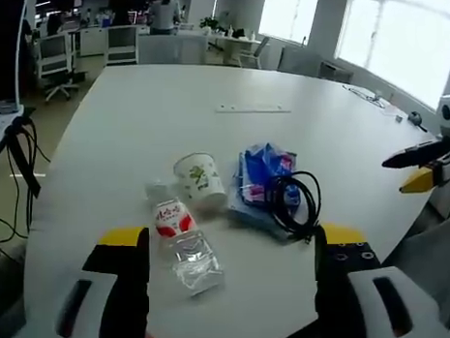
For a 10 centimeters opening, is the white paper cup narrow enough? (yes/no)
yes
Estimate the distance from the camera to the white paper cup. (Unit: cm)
30.8 centimeters
